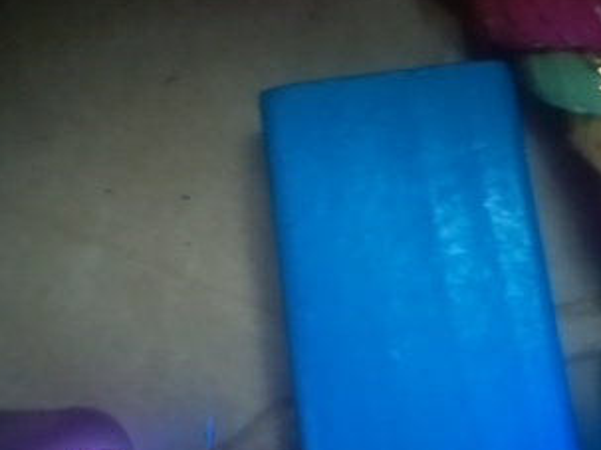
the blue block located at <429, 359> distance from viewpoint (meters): 0.072
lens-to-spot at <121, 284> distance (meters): 0.093
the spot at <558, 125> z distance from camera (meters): 0.089
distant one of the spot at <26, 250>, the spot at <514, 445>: spot at <26, 250>
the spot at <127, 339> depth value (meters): 0.092
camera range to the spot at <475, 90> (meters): 0.076
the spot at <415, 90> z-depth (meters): 0.076
